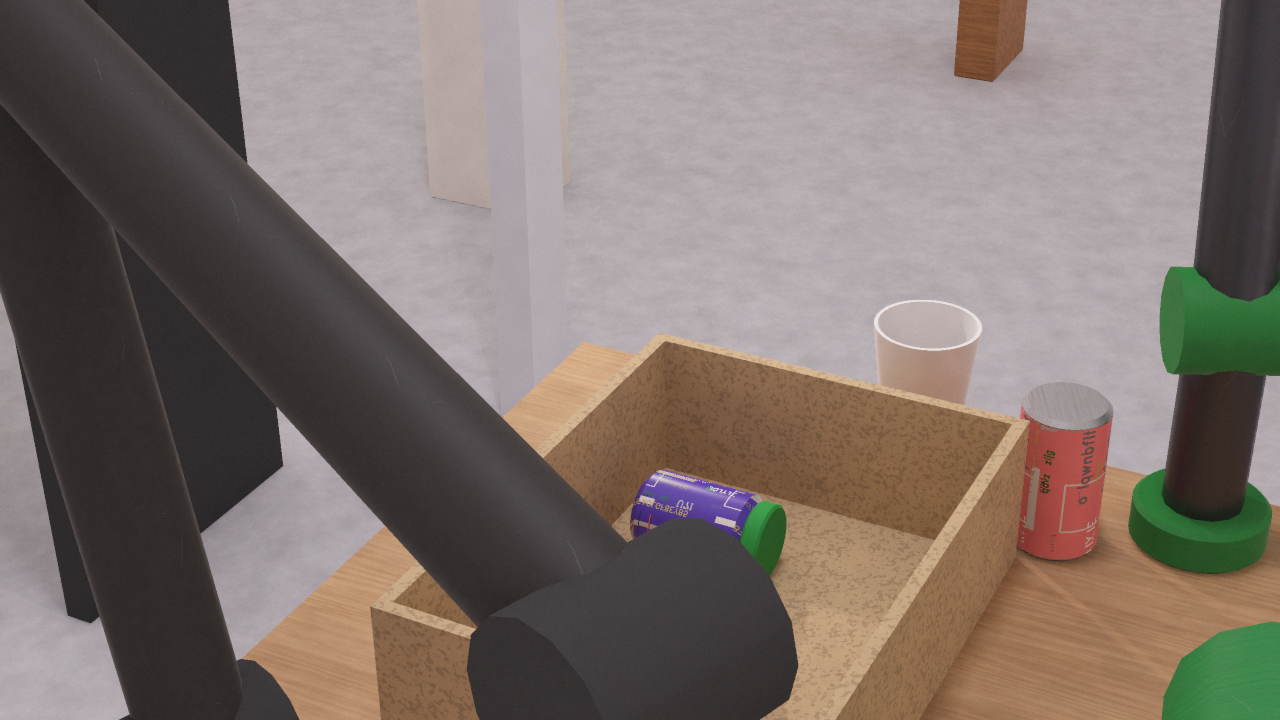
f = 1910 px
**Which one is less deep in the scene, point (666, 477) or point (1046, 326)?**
point (666, 477)

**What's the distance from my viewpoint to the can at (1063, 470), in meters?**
approx. 1.39 m

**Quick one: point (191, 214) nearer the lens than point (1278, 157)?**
yes

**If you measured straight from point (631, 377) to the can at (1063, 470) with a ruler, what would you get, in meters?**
approx. 0.33 m

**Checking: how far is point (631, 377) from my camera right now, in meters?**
approx. 1.45 m

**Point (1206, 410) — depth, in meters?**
approx. 1.38 m

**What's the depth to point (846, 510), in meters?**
approx. 1.48 m

